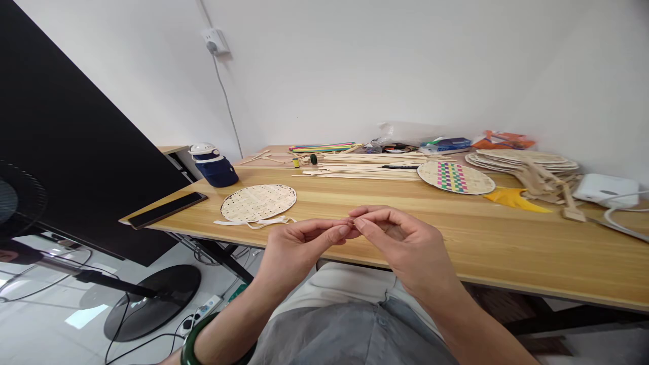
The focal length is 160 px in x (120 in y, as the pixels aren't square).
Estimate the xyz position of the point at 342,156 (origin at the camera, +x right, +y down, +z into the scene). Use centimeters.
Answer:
(7.8, -13.6, 62.1)

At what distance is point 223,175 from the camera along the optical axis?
0.527m

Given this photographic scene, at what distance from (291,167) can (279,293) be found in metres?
0.570

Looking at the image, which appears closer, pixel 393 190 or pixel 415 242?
pixel 415 242

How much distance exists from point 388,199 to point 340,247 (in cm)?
20.7

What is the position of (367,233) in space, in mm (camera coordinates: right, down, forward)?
(45, 68, 162)

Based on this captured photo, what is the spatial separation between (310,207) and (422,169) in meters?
0.386

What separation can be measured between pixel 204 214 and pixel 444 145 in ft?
2.892

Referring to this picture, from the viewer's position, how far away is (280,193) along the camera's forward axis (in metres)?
0.480

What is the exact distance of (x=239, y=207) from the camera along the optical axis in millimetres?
424

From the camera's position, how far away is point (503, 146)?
0.608 meters

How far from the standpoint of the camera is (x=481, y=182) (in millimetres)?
447

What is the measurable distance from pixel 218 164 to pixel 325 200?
1.217 ft

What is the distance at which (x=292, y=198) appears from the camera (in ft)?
1.479

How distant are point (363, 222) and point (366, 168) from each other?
0.418 metres

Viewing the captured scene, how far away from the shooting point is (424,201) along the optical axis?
1.280ft

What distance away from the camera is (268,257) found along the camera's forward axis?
16.2cm

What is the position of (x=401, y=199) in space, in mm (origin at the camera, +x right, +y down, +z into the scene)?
(200, 53, 407)

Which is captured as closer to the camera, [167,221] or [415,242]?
[415,242]

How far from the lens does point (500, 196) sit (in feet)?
1.289
